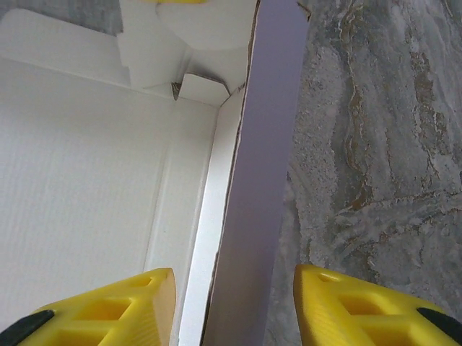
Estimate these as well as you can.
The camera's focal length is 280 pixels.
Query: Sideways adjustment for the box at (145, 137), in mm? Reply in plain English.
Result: The lateral offset of the box from the gripper fingertips is 71 mm to the left.
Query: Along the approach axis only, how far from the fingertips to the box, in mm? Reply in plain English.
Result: Along where the gripper points, the separation between its tips and the box is 152 mm.
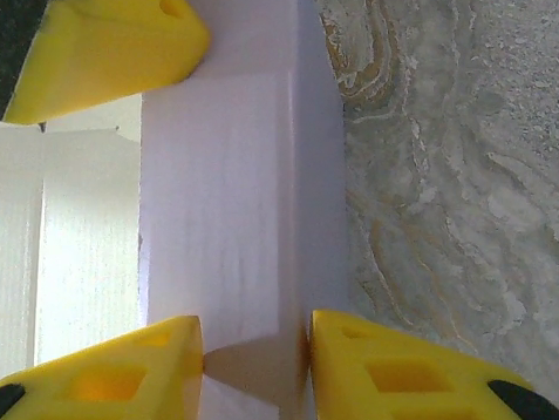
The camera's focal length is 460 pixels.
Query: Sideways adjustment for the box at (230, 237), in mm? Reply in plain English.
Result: The lateral offset of the box at (230, 237) from the gripper fingertips is 5 mm to the left.
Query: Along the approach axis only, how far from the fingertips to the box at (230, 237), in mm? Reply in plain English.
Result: Along where the gripper points, the separation between its tips and the box at (230, 237) is 10 mm.
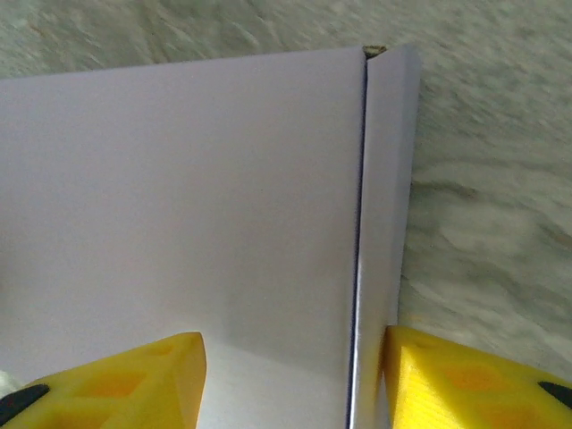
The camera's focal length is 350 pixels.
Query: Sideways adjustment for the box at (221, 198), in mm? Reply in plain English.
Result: The lateral offset of the box from the gripper fingertips is 19 mm to the left.
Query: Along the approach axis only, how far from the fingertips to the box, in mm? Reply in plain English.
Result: Along where the gripper points, the separation between its tips and the box is 20 mm.
